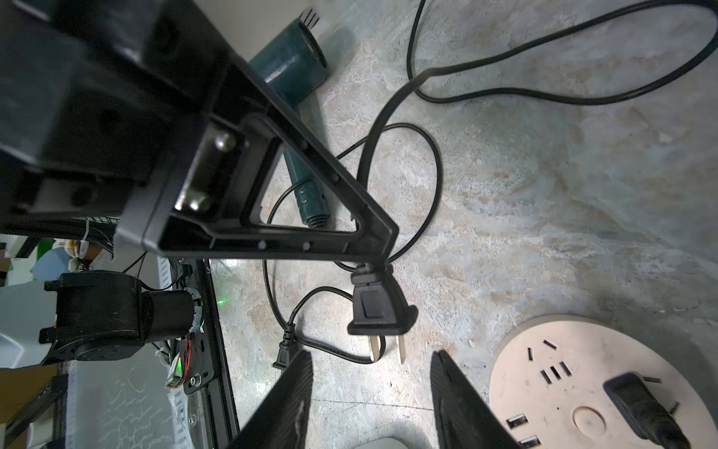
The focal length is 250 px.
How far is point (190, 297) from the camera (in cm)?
36.8
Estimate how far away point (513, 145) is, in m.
0.226
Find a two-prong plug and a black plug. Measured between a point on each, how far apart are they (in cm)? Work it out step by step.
Two-prong plug: pixel (385, 315), depth ~ 9.6 cm
Black plug: pixel (288, 347), depth ~ 27.8 cm
Gap across the image ~ 13.3 cm
Depth gap = 27.8 - 9.6 = 18.2 cm
Total distance = sqrt(gap across the image**2 + depth gap**2) = sqrt(13.3**2 + 18.2**2) = 22.5 cm
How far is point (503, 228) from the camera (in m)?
0.217
